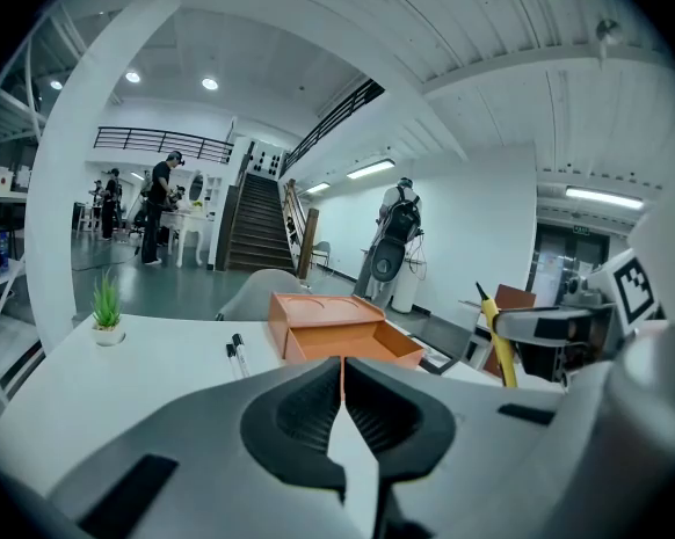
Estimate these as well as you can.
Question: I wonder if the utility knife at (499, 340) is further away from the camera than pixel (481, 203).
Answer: No.

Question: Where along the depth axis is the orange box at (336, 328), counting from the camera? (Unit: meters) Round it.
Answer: The depth is 0.3 m.

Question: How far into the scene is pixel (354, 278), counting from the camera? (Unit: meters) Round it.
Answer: Estimated at 3.8 m.

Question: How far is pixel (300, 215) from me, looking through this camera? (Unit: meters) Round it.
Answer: Its depth is about 3.6 m.

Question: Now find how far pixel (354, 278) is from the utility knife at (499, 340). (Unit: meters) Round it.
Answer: About 3.7 m.

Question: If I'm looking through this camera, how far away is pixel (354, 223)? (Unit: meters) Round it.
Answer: Roughly 3.9 m.

